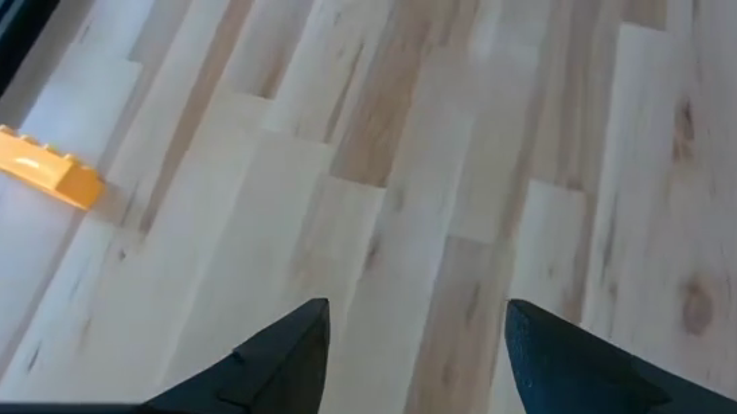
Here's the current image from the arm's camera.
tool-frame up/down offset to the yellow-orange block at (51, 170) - up 12 mm
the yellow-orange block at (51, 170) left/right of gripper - left
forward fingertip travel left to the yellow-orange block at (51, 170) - 152 mm
